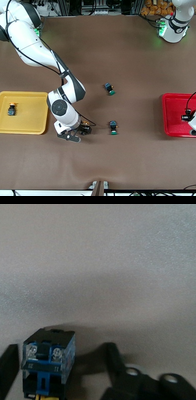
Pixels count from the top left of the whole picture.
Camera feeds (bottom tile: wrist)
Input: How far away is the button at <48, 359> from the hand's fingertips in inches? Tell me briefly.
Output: Around 1.6 in to the button at <48, 359>.
